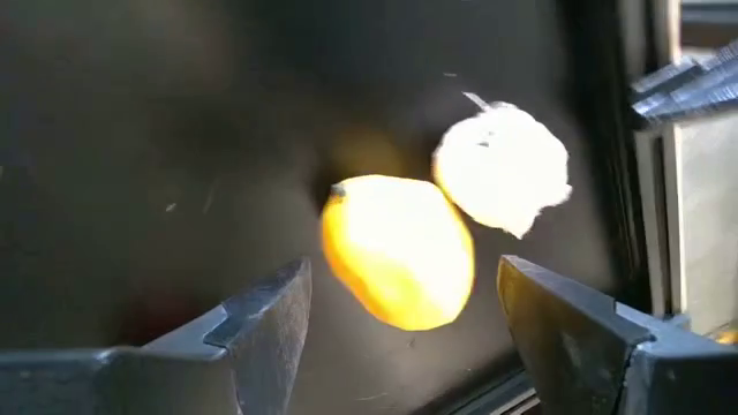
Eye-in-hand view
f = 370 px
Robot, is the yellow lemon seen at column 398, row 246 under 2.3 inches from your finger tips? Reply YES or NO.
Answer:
YES
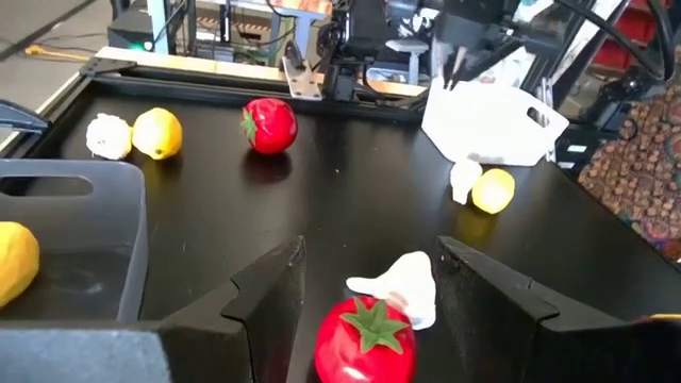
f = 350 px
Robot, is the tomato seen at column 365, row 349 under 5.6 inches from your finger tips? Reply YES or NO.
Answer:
YES
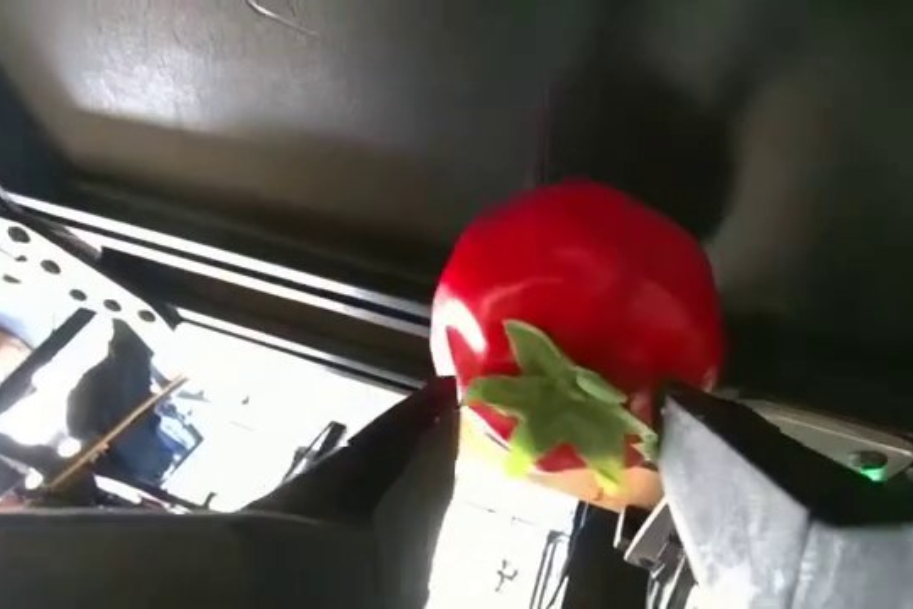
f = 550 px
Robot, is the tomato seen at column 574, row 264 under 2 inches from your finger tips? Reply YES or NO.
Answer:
YES
